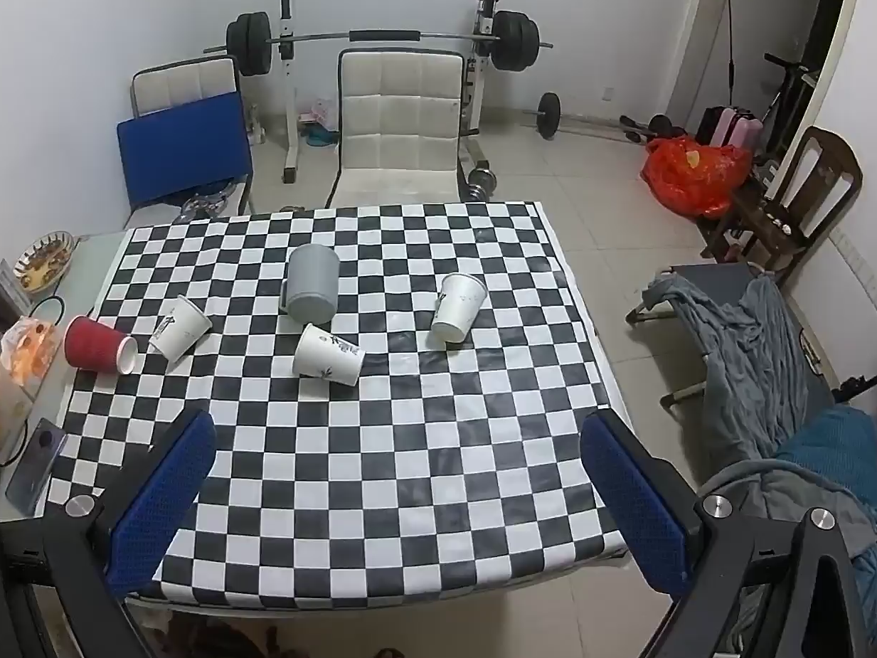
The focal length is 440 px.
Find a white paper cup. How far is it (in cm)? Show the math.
Location: (323, 353)
Opposite edges: (296, 347), (361, 363)
Span in the image = sqrt((361 - 296)**2 + (363 - 347)**2) = 67 px
True span ~ 9.1 cm
Depth = focal length * true span / span in the image = 440 * 9.1 / 67 = 59.8 cm
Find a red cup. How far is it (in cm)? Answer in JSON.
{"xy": [94, 347], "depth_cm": 55.6}
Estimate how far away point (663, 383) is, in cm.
144.3
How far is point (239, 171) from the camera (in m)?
1.42
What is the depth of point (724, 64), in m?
2.27
